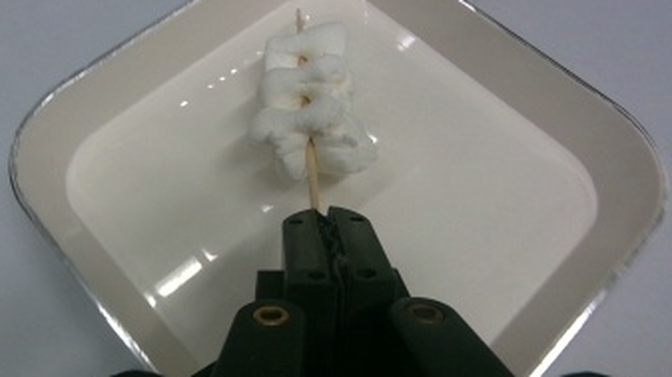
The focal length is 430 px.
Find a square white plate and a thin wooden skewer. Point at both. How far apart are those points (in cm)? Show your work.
Square white plate: at (38, 192), depth ≈ 12.8 cm
Thin wooden skewer: at (314, 180), depth ≈ 13.2 cm
Gap across the image ≈ 8.2 cm
Depth gap = 13.2 - 12.8 = 0.4 cm
Straight-line distance = √(gap across the image² + depth gap²) = √(8.2² + 0.4²) = 8.2 cm
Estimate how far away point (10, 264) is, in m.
0.14
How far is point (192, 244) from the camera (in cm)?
13.5
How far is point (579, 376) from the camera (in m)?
0.06
